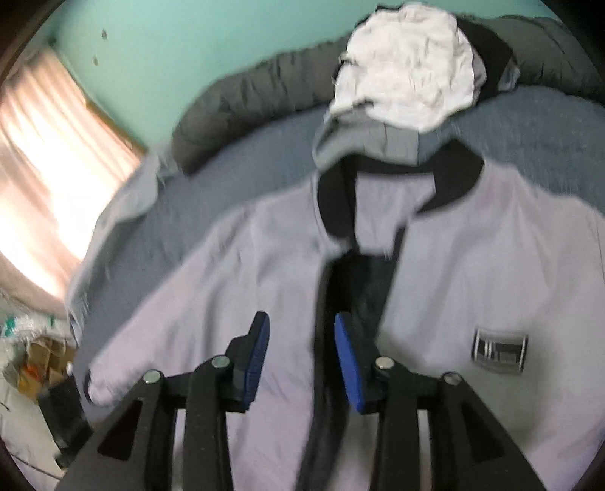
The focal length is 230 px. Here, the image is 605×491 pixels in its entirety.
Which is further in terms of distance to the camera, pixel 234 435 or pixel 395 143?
pixel 395 143

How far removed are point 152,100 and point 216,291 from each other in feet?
4.368

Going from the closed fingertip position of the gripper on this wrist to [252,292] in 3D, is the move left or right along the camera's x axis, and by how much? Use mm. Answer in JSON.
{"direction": "left", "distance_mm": 51}

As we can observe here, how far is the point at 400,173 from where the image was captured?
232 mm

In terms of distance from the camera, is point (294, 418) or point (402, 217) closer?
point (294, 418)

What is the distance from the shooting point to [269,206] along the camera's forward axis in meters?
0.305

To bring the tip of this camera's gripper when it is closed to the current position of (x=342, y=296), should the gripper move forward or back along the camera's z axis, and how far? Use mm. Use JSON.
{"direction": "forward", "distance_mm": 47}

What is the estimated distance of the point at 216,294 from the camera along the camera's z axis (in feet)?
0.825

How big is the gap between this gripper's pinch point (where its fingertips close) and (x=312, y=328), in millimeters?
57

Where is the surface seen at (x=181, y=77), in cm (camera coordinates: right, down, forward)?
(-58.6, -88.0, 76.0)

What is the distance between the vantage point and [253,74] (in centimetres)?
51.9

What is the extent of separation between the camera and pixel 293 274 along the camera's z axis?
0.726 ft

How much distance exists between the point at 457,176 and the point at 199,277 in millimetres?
315

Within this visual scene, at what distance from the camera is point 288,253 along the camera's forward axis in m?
0.235

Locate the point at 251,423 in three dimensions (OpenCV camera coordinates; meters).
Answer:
(-0.043, 0.144, 0.160)

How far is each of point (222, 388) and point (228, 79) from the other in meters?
0.812

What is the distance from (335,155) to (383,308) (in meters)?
0.254

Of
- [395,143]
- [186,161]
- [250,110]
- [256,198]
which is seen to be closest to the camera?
[395,143]

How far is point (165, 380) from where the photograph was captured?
0.068 m

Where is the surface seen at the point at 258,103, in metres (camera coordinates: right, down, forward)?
(-0.120, -0.426, 0.530)

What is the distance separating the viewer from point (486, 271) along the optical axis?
129mm

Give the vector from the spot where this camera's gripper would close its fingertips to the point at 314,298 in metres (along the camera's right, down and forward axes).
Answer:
(0.010, -0.002, 0.063)

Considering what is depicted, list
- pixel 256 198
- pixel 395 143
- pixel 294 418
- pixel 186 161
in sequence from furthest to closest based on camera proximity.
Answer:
pixel 186 161
pixel 256 198
pixel 395 143
pixel 294 418

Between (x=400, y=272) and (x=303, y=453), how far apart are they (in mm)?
161

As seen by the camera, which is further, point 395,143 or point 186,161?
point 186,161

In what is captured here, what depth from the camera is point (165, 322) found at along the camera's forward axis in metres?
0.266

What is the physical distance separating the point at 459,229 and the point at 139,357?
41.8cm
